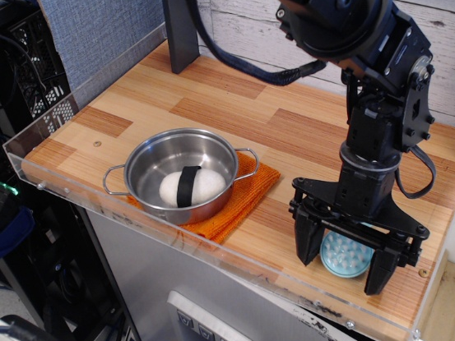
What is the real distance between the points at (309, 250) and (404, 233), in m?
0.080
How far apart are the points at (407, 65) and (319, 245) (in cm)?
18.3
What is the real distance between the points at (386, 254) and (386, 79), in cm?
13.5
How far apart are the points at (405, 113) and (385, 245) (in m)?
0.104
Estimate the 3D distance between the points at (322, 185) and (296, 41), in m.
0.135
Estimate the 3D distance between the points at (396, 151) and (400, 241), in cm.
6.4
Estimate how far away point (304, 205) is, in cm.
37.5
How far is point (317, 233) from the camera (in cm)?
38.9
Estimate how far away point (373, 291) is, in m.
0.366
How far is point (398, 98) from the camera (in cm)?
28.7
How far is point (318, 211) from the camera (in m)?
0.377
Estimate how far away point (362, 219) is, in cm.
34.5
